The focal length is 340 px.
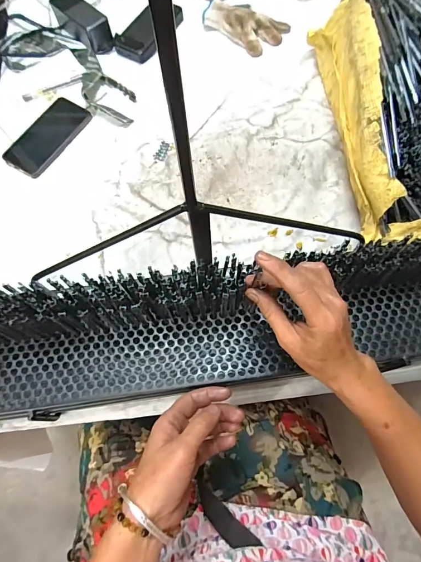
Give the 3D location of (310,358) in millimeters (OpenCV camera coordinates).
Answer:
(91, 70, 309)

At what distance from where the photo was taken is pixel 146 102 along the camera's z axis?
25.36 inches

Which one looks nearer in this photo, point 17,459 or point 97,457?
point 97,457

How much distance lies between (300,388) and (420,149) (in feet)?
1.188

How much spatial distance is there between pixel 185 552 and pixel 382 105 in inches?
24.43

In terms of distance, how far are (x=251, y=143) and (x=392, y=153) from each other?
244 mm

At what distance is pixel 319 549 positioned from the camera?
0.380m

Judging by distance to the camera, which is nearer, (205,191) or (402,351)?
(402,351)

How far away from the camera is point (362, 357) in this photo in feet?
1.068

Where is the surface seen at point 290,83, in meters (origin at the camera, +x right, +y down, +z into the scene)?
(0.154, -0.377, 0.637)

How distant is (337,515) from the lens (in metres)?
0.420

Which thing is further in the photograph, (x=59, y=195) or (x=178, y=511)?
(x=59, y=195)

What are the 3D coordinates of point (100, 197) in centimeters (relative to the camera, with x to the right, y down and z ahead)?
(-18.4, -13.9, 57.0)

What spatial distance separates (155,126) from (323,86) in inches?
13.10

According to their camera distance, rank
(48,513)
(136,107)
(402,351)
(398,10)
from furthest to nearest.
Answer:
(48,513), (136,107), (398,10), (402,351)

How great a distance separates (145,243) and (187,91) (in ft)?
1.103

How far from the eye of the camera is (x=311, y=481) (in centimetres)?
43.9

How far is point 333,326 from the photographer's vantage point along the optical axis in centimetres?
28.3

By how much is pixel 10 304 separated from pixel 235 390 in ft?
0.934

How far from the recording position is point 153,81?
66.1cm

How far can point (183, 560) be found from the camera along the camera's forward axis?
39.7 cm

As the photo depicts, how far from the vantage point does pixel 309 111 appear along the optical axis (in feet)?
2.064

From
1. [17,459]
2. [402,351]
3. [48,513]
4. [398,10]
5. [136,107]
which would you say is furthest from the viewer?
[48,513]
